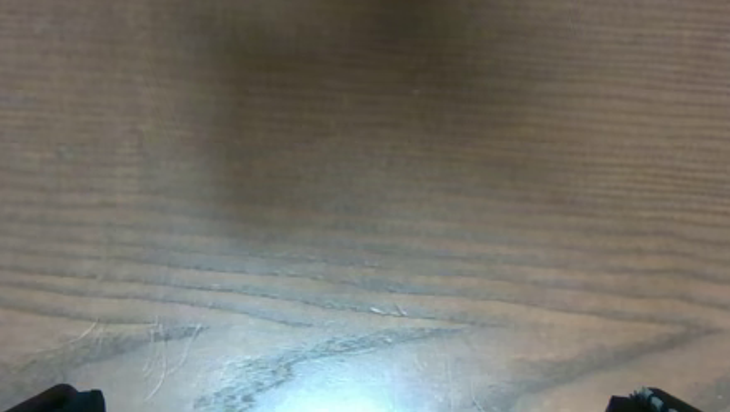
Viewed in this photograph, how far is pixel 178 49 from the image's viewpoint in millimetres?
221

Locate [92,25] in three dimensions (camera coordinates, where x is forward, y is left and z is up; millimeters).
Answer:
(219, 111, 73)

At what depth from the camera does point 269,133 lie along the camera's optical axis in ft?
0.737

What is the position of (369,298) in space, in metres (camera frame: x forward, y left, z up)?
(0.229, -0.002, -0.039)

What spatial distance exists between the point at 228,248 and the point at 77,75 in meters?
0.093

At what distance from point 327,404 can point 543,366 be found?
0.096m

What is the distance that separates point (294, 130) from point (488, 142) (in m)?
0.082

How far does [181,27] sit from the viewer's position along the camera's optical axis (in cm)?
22.1

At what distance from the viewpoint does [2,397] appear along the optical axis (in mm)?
219

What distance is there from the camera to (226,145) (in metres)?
0.223

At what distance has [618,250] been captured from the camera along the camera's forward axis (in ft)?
0.776

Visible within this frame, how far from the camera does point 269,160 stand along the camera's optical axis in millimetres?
225

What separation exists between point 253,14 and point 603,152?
0.159m

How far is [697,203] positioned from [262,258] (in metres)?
0.192

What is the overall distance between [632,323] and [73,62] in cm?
26.2

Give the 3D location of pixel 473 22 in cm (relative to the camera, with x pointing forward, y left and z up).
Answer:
(23.0, -4.6, 7.7)

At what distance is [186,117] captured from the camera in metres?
0.222

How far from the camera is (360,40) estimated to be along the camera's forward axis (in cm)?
22.7
